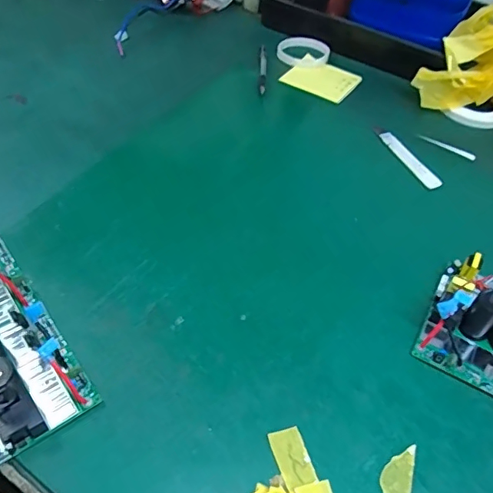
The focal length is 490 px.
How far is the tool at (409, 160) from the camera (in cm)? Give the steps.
Edges: (380, 131), (437, 188)
Actual span across the line of sight ≈ 11.3 cm
Span in pixels = √((437 - 380)² + (188 - 131)²) = 81 px
Depth = focal length × actual span / span in pixels = 490 × 11.3 / 81 = 68.4 cm
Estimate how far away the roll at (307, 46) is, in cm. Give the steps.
Edges: (276, 52), (330, 52)
Actual span across the line of sight ≈ 9.4 cm
Span in pixels = 330 - 276 = 54 px
Depth = focal length × actual span / span in pixels = 490 × 9.4 / 54 = 85.3 cm
